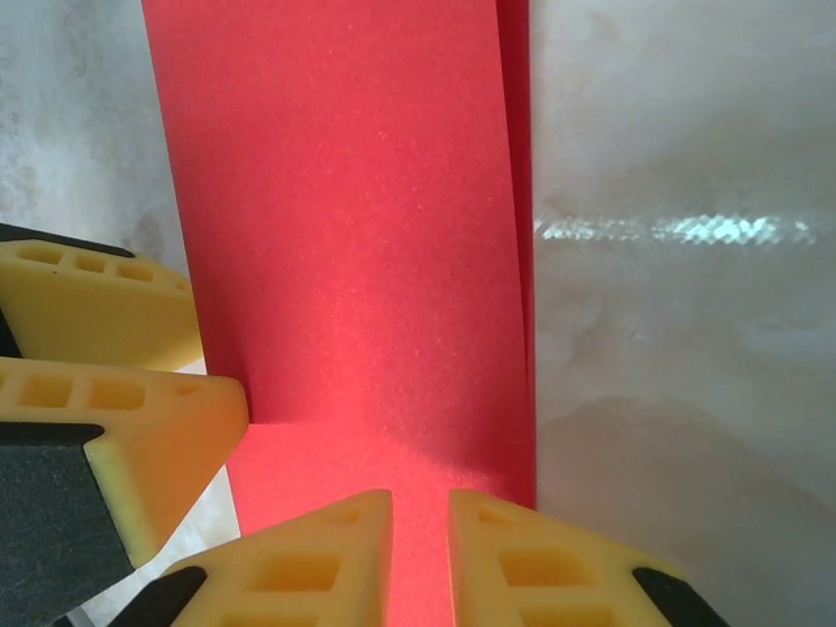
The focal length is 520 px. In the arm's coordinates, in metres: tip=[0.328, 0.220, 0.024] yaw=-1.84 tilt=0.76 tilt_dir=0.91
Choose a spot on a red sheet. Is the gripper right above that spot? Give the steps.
Red sheet: at (337, 129)
Where the gripper would land: (445, 498)
Offset right in the picture ≈ -0.025 m
Offset up in the picture ≈ 0.070 m
Picture right, in the arm's axes = (cos(yaw), sin(yaw)) = (cos(-1.84), sin(-1.84)) = (-0.266, -0.964)
Picture up, in the arm's axes = (-sin(yaw), cos(yaw)) = (0.964, -0.266)
Move = offset right × picture right + offset up × picture up = -0.025 × (-0.266, -0.964) + 0.070 × (0.964, -0.266) = (0.074, 0.005) m
Target = tip + move = (0.328, 0.220) + (0.074, 0.005) = (0.402, 0.225) m
Distance to move = √(0.074² + 0.005²) = 0.074 m
Lined up (within 0.02 m)? 0.074 ≥ 0.02, so no
